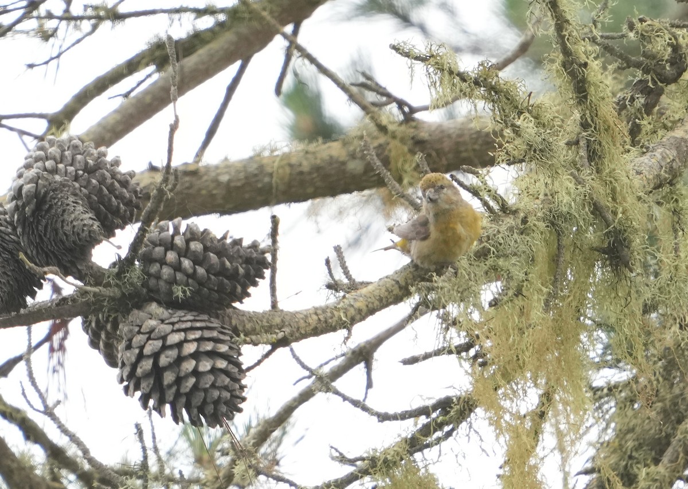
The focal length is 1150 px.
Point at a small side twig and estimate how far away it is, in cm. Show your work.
Position in the image: (164, 179)
Endpoints: (121, 276), (172, 38)
Size in pixels = √((172 − 121)² + (276 − 38)²) = 243 px
Actual size ≈ 16.8 cm
Distance = focal length × actual size ÷ size in pixels = 1150 × 16.8 ÷ 243 = 79.5 cm
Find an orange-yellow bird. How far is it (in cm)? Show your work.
Position in the image: (438, 225)
Endpoints: (420, 265), (455, 186)
Size in pixels = √((455 − 420)² + (265 − 186)²) = 86 px
Actual size ≈ 8.2 cm
Distance = focal length × actual size ÷ size in pixels = 1150 × 8.2 ÷ 86 = 109.7 cm
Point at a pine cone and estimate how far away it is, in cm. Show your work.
Position in the image: (86, 176)
Endpoints: (25, 159), (140, 200)
Size in pixels = √((140 − 25)² + (200 − 159)²) = 122 px
Actual size ≈ 9.2 cm
Distance = focal length × actual size ÷ size in pixels = 1150 × 9.2 ÷ 122 = 86.7 cm
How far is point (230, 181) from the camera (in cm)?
146.6
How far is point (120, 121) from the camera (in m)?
1.44
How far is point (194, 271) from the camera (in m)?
0.83
